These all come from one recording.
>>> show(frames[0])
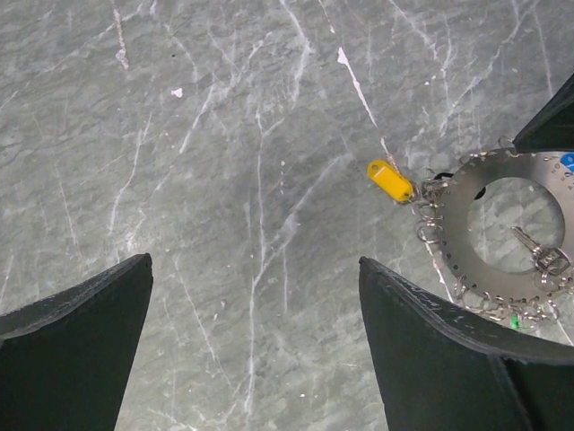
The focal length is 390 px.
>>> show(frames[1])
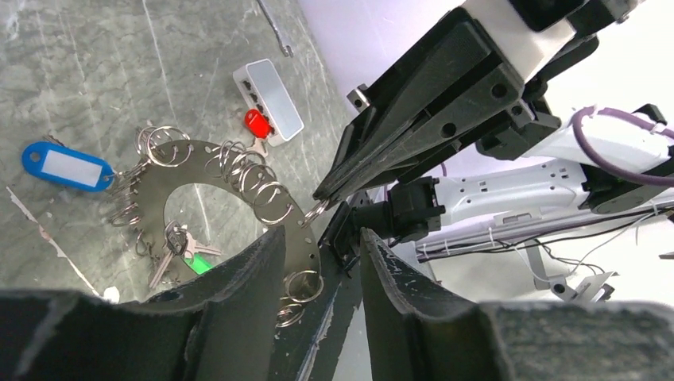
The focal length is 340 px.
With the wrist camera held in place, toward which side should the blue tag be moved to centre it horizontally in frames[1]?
Right.
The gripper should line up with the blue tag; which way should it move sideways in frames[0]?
Right.
